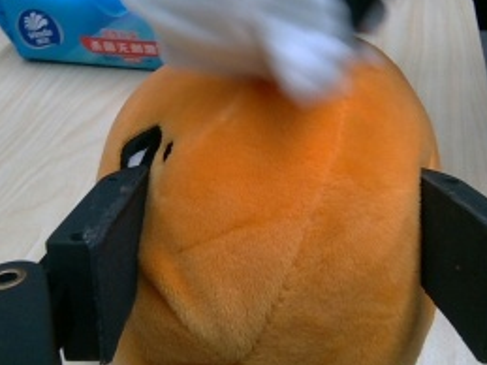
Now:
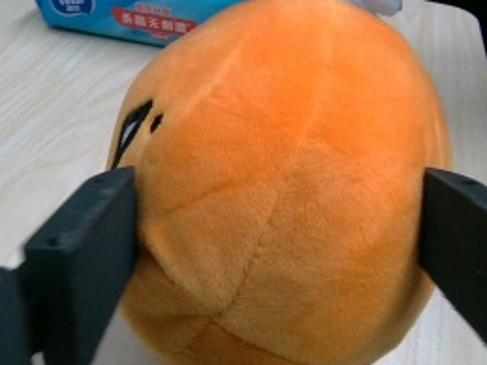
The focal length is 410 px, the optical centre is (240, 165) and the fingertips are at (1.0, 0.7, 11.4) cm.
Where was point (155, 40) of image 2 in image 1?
[127, 63]
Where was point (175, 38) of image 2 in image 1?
[153, 62]
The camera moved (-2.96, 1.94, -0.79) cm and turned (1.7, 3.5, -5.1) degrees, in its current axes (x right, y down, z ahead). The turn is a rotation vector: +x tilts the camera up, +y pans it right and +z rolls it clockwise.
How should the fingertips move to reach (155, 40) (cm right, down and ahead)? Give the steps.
Same point in image 1: (127, 63)
Lens distortion: small
Without the rotation = (127, 63) rotated by (-1.7, -3.5, 5.1) degrees = (110, 63)
Parallax in x = 110 - 155 = -45 px
Pixels from centre = 110 - 240 = -130 px
Depth = (focal length × move right - pixels from centre × move ahead) / parallax = (410 × (-2.96) - (-130) × (-0.79)) / (-45) = (-1213.6 - 102.7) / (-45) = -1316.3 / (-45) = 29.3 cm
Right of the camera = (x - centre x) × depth / focal length = (155 - 240) × 29.3 / 410 = -6.1 cm
Down from the camera = (y - centre y) × depth / focal length = (40 - 165) × 29.3 / 410 = -8.9 cm
From the fingertips = (right, down, depth) - fingertips = (-6.1, -8.9, 29.3) - (1.0, 0.7, 11.4) = (-7.1, -9.6, 17.9) cm
Between the fingers? no
